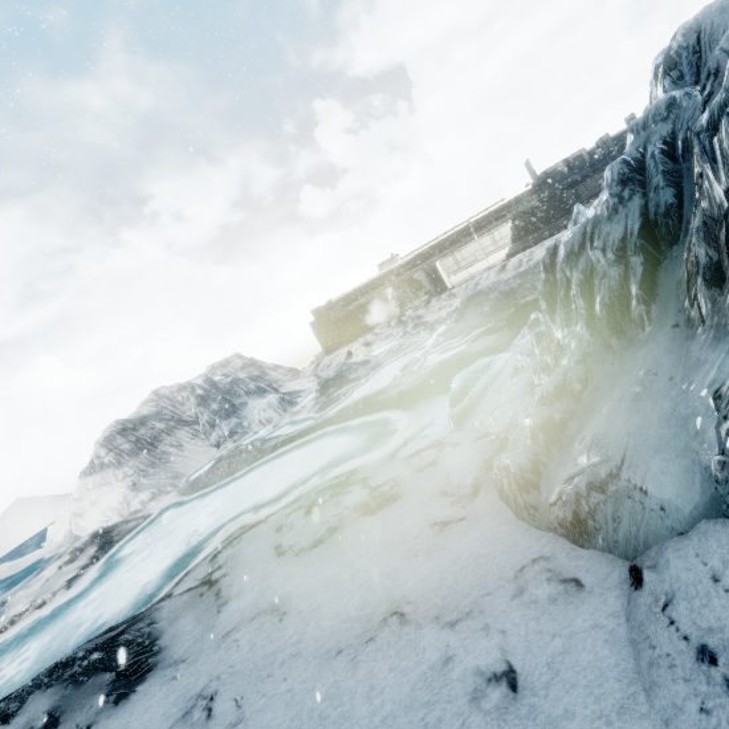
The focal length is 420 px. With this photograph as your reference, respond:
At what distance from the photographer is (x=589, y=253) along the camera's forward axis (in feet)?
20.5

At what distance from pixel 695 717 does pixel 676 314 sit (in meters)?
3.85

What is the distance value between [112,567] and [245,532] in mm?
9153

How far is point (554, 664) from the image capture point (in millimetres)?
4073

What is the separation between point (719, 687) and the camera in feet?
10.1

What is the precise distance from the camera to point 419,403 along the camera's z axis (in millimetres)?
14364

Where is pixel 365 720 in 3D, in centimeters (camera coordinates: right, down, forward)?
(1, 371, 461)

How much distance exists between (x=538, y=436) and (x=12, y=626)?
20.0 m

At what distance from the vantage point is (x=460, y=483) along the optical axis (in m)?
7.84

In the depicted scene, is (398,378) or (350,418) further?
(398,378)

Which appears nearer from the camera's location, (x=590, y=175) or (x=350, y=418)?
(x=350, y=418)

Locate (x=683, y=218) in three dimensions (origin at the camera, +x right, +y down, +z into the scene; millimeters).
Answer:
(4000, -1842, 5173)

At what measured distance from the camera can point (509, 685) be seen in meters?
4.10

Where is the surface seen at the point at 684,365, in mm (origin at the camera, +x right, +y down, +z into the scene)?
(3534, 1, 4629)

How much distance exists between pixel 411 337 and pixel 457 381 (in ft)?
53.8

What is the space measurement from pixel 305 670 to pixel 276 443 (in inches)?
587

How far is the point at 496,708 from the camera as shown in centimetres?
397

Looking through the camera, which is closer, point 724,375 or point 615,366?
point 724,375

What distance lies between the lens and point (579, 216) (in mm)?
10272

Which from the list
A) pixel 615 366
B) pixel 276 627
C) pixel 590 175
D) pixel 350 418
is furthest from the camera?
pixel 590 175

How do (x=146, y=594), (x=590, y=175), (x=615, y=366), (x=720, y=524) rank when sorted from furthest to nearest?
(x=590, y=175), (x=146, y=594), (x=615, y=366), (x=720, y=524)

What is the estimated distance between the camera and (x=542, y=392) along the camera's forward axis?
6189mm

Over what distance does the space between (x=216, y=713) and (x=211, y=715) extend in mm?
83
